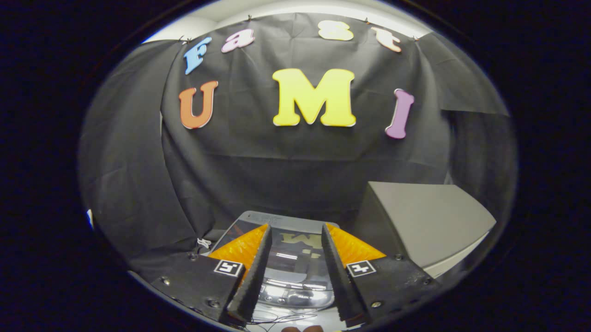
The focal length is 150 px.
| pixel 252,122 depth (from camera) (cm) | 65 |
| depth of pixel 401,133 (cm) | 60 |
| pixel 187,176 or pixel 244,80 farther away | pixel 187,176 |
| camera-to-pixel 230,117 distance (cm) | 64 |
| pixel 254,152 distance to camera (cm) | 70 |
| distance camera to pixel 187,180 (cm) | 79 |
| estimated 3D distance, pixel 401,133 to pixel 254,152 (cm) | 75 |
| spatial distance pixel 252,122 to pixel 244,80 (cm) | 27 |
